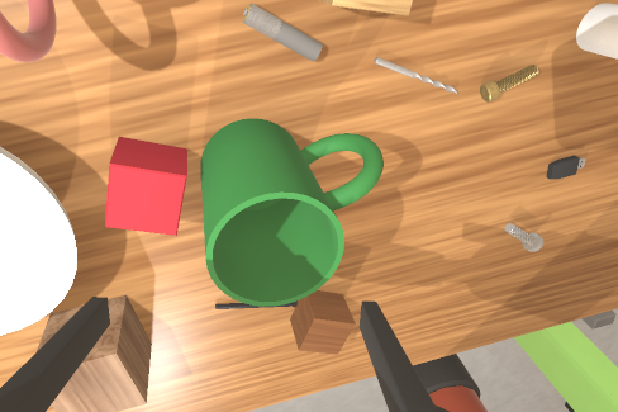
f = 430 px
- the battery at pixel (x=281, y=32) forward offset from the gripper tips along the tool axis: 4.7 in
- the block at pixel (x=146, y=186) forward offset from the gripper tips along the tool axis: 3.9 in
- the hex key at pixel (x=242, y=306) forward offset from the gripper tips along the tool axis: 7.0 in
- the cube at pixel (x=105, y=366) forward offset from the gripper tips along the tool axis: 4.3 in
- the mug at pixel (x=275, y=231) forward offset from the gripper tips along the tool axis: 5.0 in
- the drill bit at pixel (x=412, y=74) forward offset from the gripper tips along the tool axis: 5.8 in
